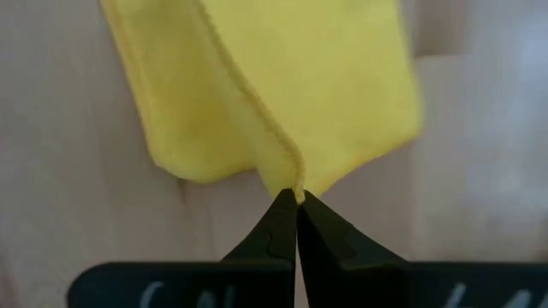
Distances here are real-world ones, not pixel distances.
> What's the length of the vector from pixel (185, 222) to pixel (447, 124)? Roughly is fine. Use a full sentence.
The distance separating pixel (185, 222) and pixel (447, 124) is roughly 0.19 m.
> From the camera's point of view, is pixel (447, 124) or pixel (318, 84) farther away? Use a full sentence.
Ranking pixel (318, 84) and pixel (447, 124) by depth, the farther comes out as pixel (447, 124).
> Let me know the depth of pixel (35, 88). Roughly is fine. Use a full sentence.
Judging by eye, pixel (35, 88) is 0.13 m from the camera.
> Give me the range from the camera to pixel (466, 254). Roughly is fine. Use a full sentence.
Along the camera's viewing axis, pixel (466, 254) is 0.23 m out.
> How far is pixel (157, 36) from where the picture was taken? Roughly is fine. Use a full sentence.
The camera sees pixel (157, 36) at a depth of 0.14 m.
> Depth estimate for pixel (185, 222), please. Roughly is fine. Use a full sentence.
Pixel (185, 222) sits 0.16 m from the camera.
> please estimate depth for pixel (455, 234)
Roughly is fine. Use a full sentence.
The z-distance from the camera to pixel (455, 234) is 0.22 m.
